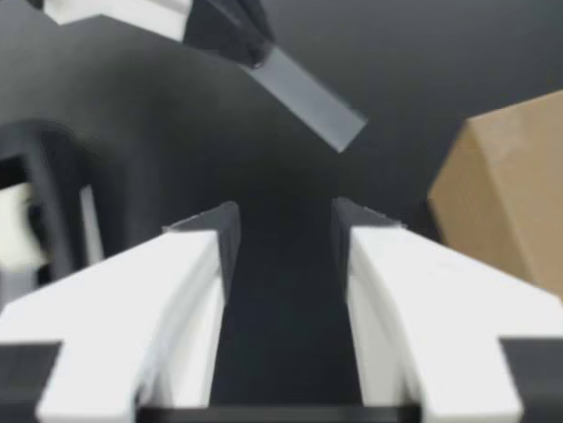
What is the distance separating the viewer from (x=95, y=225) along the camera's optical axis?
1.260 ft

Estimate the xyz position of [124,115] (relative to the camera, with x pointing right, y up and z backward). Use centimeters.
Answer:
(-10.9, 6.7, -41.0)

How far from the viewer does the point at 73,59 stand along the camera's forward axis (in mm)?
424

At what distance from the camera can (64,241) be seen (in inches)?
13.50

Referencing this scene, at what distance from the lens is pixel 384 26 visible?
417 mm

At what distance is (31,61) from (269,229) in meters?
0.214

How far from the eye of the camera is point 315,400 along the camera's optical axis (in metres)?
0.352

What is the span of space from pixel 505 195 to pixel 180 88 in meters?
0.243

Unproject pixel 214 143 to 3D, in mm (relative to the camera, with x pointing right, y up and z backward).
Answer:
(-45, 46, -401)

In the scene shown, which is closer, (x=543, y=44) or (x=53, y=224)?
(x=53, y=224)

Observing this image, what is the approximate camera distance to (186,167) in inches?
15.67

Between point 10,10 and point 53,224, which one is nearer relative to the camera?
point 53,224

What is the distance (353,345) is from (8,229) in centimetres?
21.2

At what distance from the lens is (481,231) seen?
293 mm

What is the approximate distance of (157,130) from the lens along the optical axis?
15.98 inches

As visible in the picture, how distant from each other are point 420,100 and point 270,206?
12.4cm

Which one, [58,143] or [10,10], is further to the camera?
[10,10]

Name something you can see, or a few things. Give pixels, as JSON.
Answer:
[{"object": "tape", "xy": [308, 100]}]
